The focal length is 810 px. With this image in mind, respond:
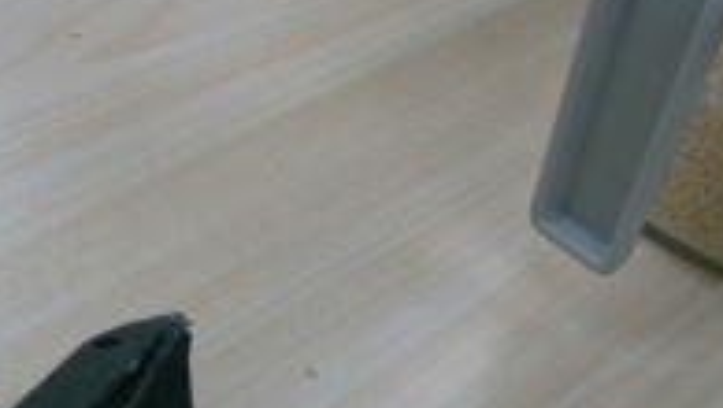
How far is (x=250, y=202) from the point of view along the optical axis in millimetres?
198

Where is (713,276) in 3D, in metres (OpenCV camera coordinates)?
(0.083, 0.017, 0.183)

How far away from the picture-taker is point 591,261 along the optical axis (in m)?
0.152

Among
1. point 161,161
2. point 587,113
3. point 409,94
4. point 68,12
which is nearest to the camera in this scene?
point 587,113

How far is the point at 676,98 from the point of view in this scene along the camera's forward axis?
12.8 cm

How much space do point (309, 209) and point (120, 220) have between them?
0.044 meters

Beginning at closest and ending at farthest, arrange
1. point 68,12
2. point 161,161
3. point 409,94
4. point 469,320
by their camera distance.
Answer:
point 469,320
point 161,161
point 409,94
point 68,12

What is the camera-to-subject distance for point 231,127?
21.8 centimetres

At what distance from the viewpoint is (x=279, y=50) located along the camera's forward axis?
24.2cm

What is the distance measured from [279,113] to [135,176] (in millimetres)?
42

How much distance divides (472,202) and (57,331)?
0.325 feet

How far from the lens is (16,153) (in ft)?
0.687

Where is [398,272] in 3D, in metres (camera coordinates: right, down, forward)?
(0.009, 0.016, 0.183)

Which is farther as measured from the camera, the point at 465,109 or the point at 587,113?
the point at 465,109

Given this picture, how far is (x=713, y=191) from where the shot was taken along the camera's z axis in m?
0.170

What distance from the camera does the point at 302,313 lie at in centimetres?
17.5

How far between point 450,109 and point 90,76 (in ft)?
0.324

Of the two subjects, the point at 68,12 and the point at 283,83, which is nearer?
the point at 283,83

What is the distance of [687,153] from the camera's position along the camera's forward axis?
0.172 meters

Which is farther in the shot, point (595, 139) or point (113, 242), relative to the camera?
point (113, 242)

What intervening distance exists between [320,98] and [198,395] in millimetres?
97

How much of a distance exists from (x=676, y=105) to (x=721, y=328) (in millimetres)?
68

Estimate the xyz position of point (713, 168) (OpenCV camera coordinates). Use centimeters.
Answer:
(7.5, -0.8, 16.8)
